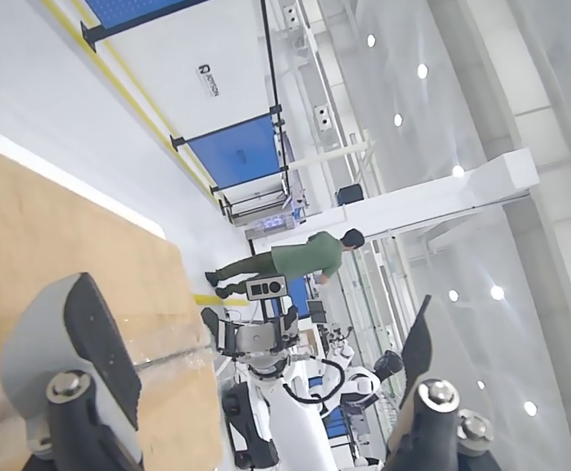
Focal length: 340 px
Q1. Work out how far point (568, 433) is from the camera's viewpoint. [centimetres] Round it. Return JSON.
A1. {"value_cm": 594}

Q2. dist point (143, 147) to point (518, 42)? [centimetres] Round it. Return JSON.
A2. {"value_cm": 753}

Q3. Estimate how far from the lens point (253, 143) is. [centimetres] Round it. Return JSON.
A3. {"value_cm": 394}

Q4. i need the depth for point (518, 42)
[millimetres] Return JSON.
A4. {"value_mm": 6940}

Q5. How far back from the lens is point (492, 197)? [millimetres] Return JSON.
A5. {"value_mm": 6938}

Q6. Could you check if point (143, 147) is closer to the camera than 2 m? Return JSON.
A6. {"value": false}

